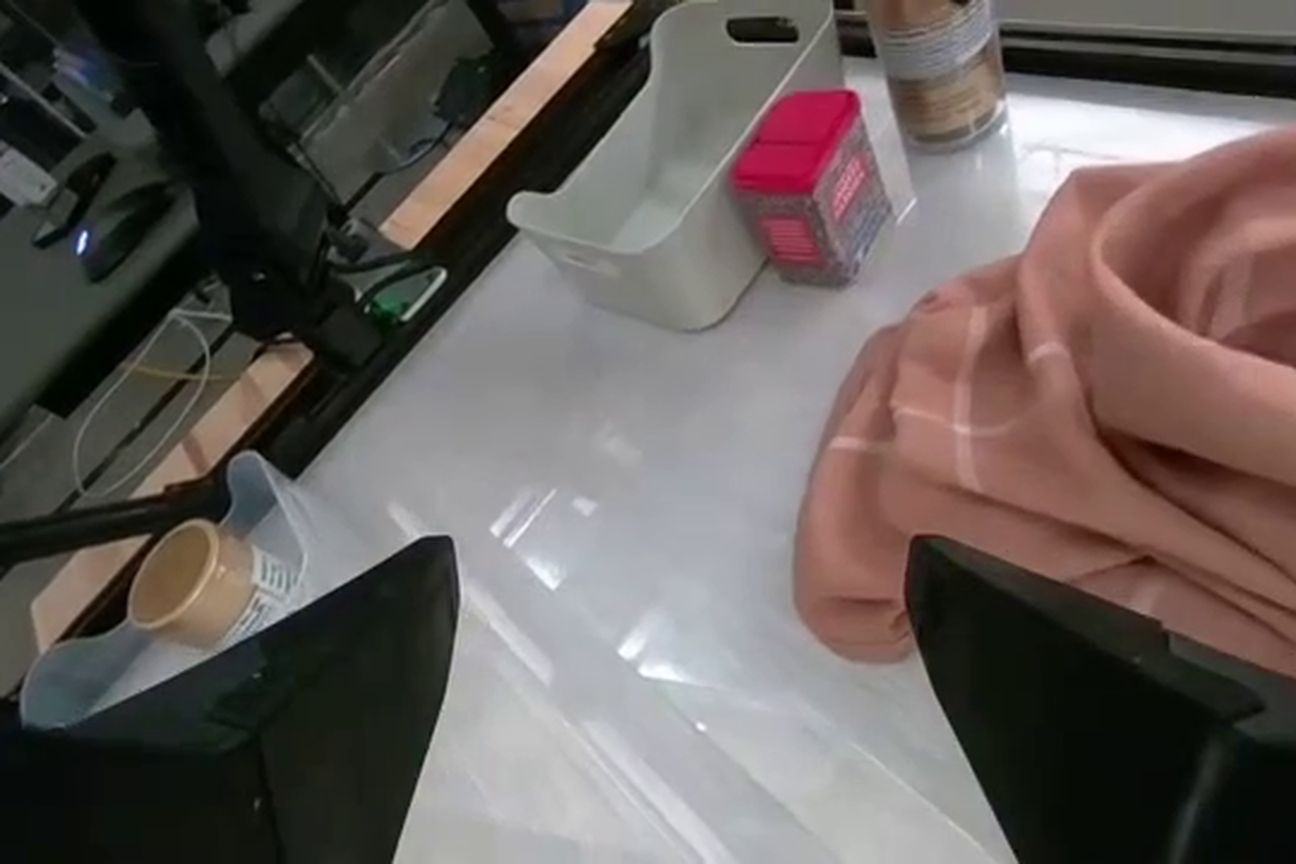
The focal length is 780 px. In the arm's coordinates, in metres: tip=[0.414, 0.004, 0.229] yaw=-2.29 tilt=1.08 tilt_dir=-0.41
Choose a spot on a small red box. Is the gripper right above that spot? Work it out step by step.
Small red box: pixel (810, 178)
Where the gripper would land: (980, 837)
Gap right in the picture ≈ 0.007 m (as if seen from straight overhead; perspective puts the point's pixel left of the landing spot)
Gap up in the picture ≈ 0.271 m
Picture right, in the arm's axes = (cos(yaw), sin(yaw)) = (cos(-2.29), sin(-2.29)) = (-0.659, -0.752)
Picture up, in the arm's axes = (-sin(yaw), cos(yaw)) = (0.752, -0.659)
Move = gap right × picture right + gap up × picture up = 0.007 × (-0.659, -0.752) + 0.271 × (0.752, -0.659) = (0.199, -0.184) m
Goal = tip + move = (0.414, 0.004) + (0.199, -0.184) = (0.613, -0.180) m
Distance to move = √(0.199² + (-0.184)²) = 0.271 m
Lined up (within 0.02 m)? 0.271 ≥ 0.02, so no
